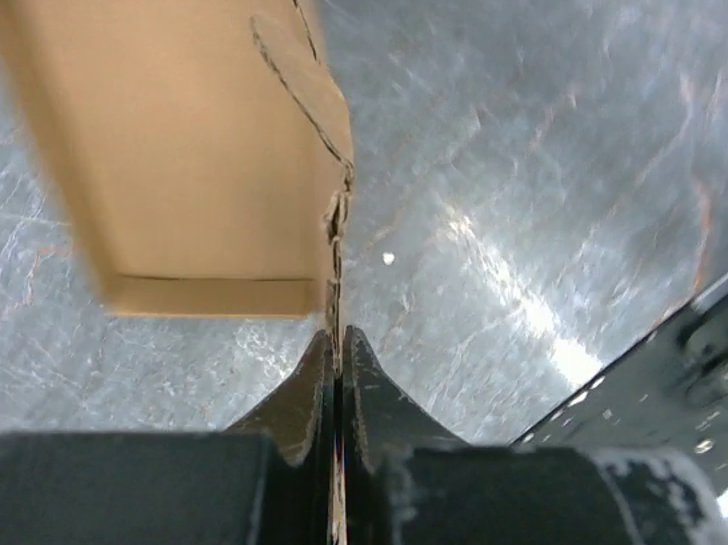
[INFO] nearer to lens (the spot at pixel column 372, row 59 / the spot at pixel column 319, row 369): spot at pixel column 319, row 369
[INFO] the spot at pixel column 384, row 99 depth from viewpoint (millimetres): 342
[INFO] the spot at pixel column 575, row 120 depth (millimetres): 343
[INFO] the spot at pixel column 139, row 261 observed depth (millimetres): 339
